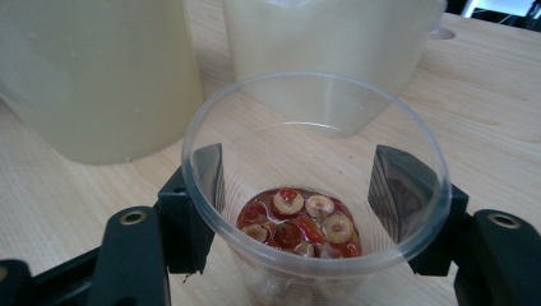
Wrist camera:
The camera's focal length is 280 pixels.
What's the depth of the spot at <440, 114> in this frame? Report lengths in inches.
about 9.8in
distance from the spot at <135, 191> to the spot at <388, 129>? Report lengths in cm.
about 16.6cm
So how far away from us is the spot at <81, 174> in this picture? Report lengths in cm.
about 20.2cm
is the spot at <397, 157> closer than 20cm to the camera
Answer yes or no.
yes
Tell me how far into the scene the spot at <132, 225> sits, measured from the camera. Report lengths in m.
about 0.064m
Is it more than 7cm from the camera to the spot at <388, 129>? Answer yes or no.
yes
